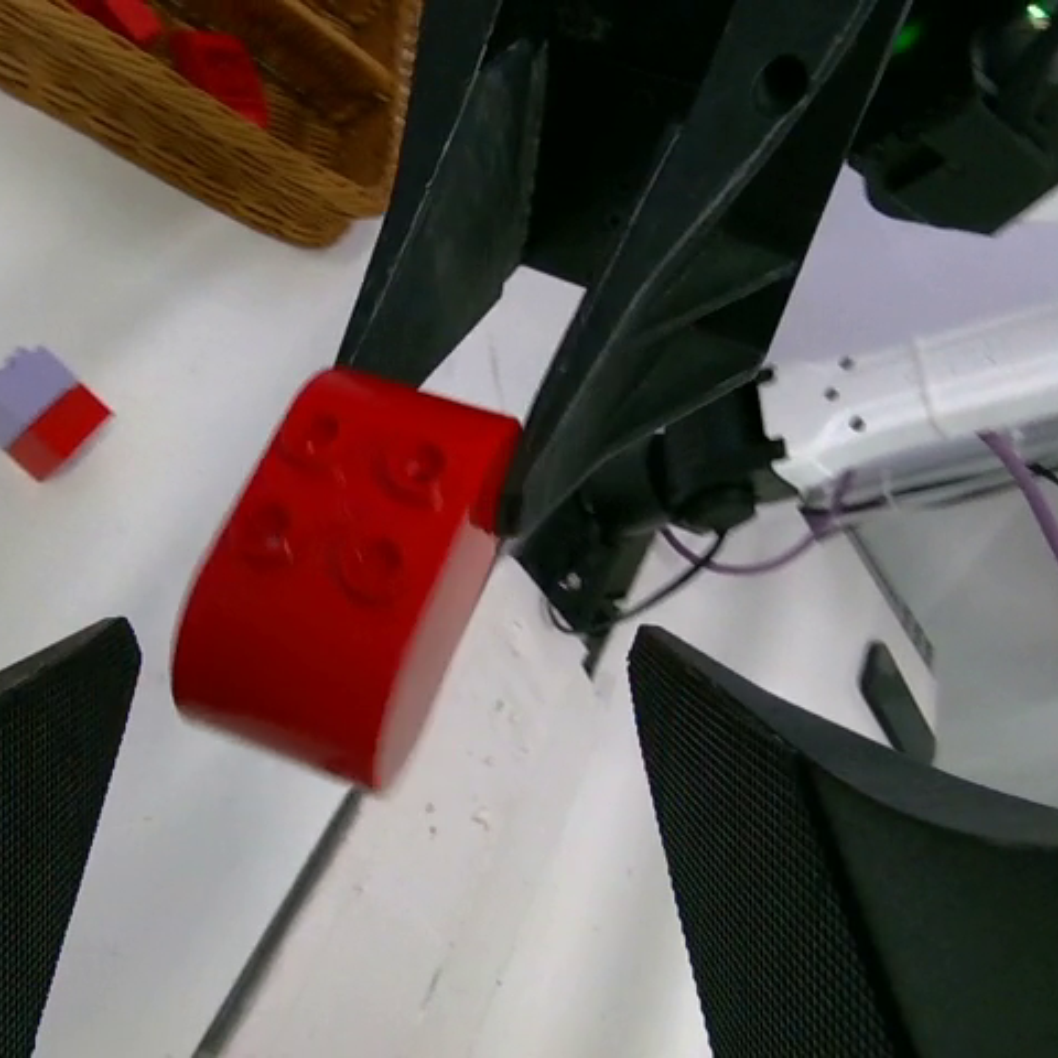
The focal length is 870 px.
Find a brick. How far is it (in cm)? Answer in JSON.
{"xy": [351, 569], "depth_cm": 11.4}
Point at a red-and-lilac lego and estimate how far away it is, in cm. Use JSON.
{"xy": [38, 413], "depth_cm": 33.4}
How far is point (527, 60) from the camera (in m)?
0.16
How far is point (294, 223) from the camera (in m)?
0.46
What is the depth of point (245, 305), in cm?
45.2
